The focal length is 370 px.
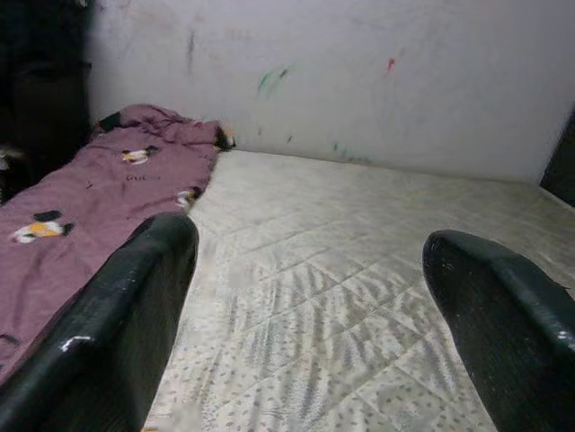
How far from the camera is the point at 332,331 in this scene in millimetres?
626

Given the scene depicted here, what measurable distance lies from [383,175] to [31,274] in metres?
1.110

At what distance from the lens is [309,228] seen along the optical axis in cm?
93.7

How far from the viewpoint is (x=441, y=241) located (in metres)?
0.092

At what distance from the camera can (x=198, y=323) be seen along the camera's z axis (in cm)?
60.6

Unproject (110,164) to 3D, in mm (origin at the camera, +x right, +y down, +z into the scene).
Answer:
(-522, -150, 1068)

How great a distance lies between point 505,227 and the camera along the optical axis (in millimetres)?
1088

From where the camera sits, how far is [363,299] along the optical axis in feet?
2.337

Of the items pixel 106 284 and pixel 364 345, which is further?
pixel 364 345

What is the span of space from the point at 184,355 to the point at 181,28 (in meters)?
1.149

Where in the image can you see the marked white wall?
(359, 71)

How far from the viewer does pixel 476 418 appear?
1.667 ft

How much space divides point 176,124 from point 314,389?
43.32 inches

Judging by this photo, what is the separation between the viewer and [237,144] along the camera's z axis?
4.738ft

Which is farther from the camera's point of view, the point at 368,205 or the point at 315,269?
the point at 368,205

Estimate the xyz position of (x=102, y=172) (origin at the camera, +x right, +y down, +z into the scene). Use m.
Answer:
(-0.521, -0.121, 1.024)

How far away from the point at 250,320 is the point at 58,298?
1.026 ft

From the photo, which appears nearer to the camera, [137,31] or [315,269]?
[315,269]
